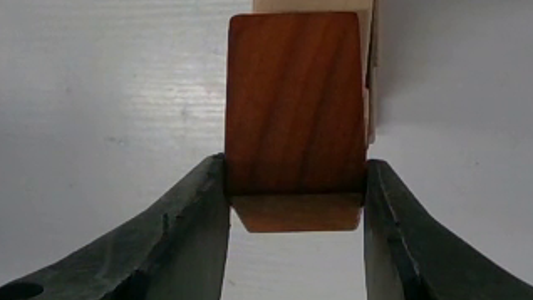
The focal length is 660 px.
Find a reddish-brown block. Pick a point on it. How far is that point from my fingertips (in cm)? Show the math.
Where the fingertips would meet: at (296, 175), depth ≈ 14.9 cm
Reddish-brown block: at (294, 106), depth ≈ 14.2 cm
Forward = object depth - fingertip depth = 14.2 - 14.9 = -0.7 cm
Right of the fingertips ≈ 0.0 cm
Down from the fingertips ≈ -1.6 cm
Straight-line distance = √(forward² + right² + down²) = √((-0.7)² + 0.0² + (-1.6)²) = 1.7 cm
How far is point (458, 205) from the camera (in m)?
0.303
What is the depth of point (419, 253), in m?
0.091
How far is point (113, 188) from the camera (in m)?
0.316
